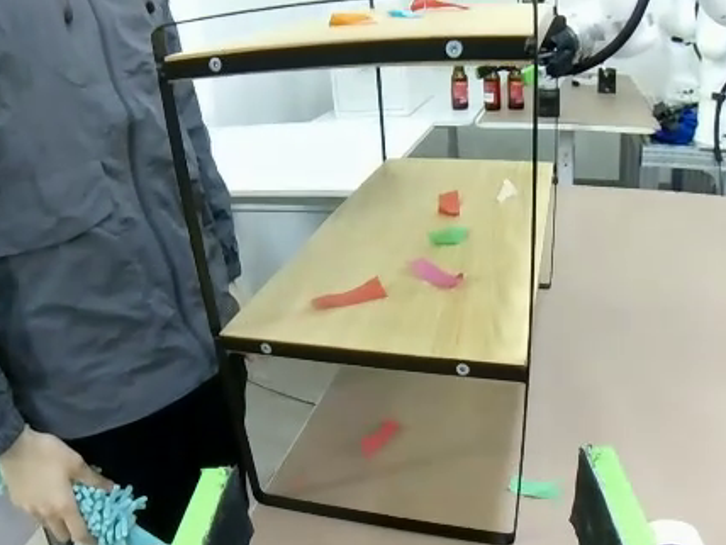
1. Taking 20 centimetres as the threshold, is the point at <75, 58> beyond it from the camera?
Yes
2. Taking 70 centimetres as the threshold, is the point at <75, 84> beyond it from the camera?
No
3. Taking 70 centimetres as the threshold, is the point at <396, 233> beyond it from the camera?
No
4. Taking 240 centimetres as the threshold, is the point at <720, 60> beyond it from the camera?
No
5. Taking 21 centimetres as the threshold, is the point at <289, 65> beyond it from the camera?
Yes
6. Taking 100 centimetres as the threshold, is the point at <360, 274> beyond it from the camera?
No
